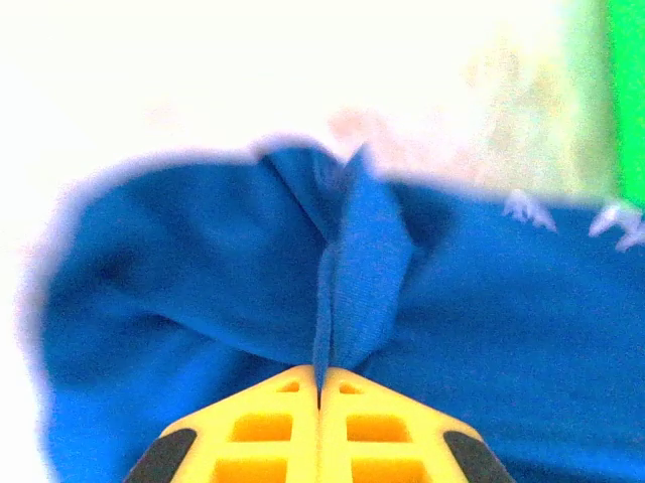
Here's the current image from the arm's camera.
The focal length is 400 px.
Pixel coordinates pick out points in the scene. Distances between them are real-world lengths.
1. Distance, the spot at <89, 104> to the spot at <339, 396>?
14.7 cm
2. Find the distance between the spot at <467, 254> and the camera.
18.1 cm
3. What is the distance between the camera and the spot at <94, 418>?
14.0 cm
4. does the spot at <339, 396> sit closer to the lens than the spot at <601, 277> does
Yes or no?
Yes
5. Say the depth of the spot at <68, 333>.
14.2 cm
